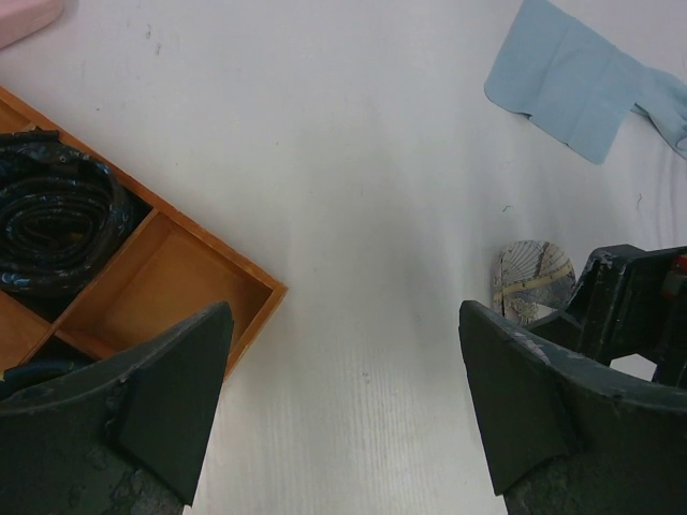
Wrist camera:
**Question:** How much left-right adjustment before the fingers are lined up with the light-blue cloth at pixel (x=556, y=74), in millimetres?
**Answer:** For the light-blue cloth at pixel (x=556, y=74): 196 millimetres to the right.

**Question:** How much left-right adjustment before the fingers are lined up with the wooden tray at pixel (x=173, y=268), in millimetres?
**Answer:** For the wooden tray at pixel (x=173, y=268): 114 millimetres to the left.

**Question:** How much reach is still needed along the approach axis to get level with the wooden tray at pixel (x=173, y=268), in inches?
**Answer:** 3.6 inches forward.

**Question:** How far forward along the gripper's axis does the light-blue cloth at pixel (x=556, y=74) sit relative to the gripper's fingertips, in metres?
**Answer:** The light-blue cloth at pixel (x=556, y=74): 0.293 metres.

